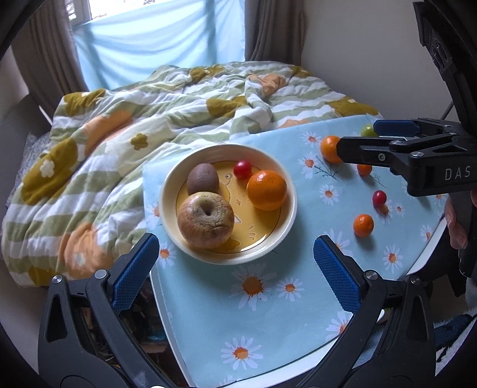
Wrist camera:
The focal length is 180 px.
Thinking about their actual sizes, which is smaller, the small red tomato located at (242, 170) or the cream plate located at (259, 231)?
The small red tomato
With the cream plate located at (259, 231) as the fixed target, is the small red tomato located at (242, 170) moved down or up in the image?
Down
